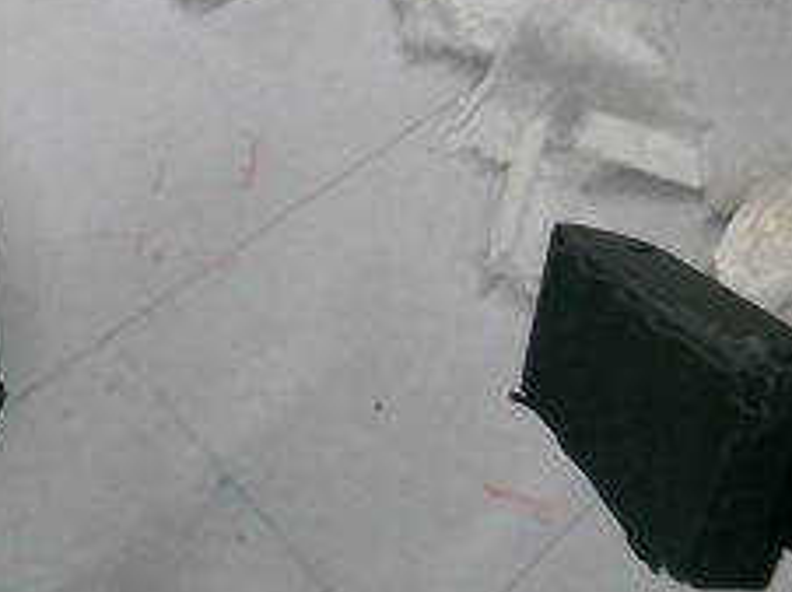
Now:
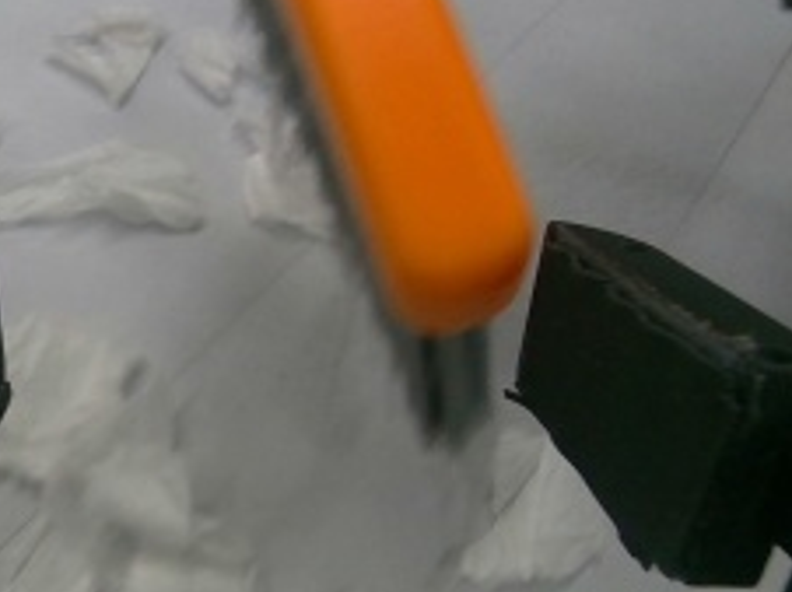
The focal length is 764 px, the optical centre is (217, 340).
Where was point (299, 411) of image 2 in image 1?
[732, 31]
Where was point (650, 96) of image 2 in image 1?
out of view
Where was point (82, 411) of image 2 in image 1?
[517, 4]
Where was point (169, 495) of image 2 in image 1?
[645, 40]
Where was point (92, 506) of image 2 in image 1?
[563, 48]
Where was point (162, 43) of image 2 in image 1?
out of view
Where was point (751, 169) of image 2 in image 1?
out of view
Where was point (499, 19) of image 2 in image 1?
out of view
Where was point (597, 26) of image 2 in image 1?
out of view
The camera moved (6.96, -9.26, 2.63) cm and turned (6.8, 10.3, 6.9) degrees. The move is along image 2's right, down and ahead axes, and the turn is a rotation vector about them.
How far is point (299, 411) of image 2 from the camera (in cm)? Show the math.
Match in image 1: (732, 31)
Lens distortion: small
Corrected for the turn = (732, 31) rotated by (-6.8, -10.3, -6.9) degrees = (507, 111)
Shift in y = 111 - 411 = -300 px
Pixels from centre = 111 - 340 = -229 px
Depth = (focal length * move down - pixels from centre * move ahead) / shift = (764 * (-9.26) - (-229) * 2.63) / (-300) = (-7074.64 - (-602.27)) / (-300) = -6472.37 / (-300) = 21.6 cm
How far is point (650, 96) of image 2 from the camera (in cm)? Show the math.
Match in image 1: out of view, so can't triangulate
Estimated depth ~ 30.4 cm
